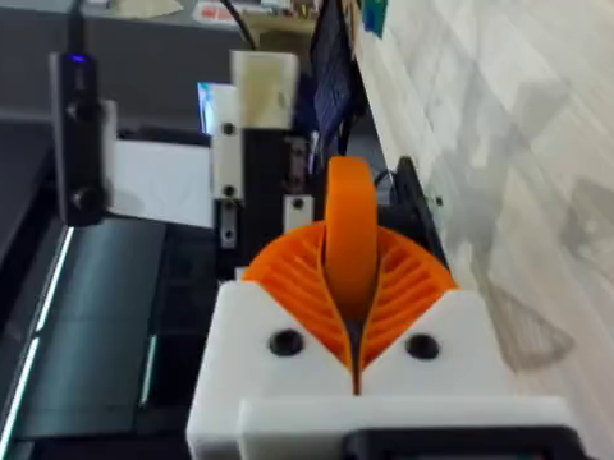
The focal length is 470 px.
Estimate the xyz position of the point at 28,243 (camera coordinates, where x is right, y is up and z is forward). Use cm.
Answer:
(-162.3, -7.8, 289.7)

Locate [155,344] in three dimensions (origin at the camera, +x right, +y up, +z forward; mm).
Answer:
(-935, -713, 3014)

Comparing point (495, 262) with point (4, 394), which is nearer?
point (495, 262)

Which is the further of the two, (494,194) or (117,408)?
(117,408)

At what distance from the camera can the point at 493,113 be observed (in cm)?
34.0

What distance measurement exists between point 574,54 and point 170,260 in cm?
338.8

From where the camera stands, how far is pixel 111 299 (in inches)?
122.88

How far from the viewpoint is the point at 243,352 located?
13.8 cm

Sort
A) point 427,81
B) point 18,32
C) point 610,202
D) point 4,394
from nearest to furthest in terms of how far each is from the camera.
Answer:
point 610,202 → point 427,81 → point 4,394 → point 18,32

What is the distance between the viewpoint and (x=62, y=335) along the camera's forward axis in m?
2.893

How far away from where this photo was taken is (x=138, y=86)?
10.451 ft

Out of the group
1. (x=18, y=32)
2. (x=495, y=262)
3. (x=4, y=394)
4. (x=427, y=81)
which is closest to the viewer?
(x=495, y=262)

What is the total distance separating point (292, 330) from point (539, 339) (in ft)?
0.645

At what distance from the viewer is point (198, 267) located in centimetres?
345.5

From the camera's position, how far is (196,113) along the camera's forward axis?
3309 millimetres

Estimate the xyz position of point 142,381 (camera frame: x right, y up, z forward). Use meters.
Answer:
(-0.958, -0.892, 2.855)

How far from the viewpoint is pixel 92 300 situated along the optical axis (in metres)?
3.079

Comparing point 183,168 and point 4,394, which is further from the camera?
point 4,394

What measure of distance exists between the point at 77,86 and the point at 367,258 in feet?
0.906

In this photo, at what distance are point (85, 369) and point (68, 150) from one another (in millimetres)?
2821

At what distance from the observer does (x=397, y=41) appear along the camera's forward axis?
23.61 inches

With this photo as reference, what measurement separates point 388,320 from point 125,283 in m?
3.312
